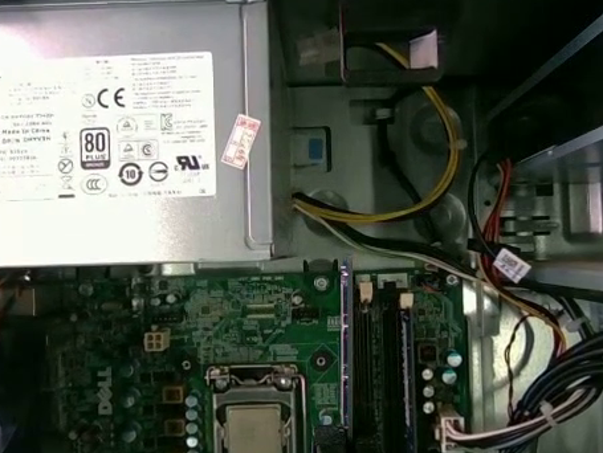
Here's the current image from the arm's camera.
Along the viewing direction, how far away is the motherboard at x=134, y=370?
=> 29.1 cm
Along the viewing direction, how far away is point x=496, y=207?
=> 25.6 cm
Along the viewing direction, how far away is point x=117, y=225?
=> 15.4 cm
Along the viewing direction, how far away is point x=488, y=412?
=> 28.5 cm
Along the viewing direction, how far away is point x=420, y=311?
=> 28.7 cm
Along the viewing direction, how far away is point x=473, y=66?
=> 26.1 cm
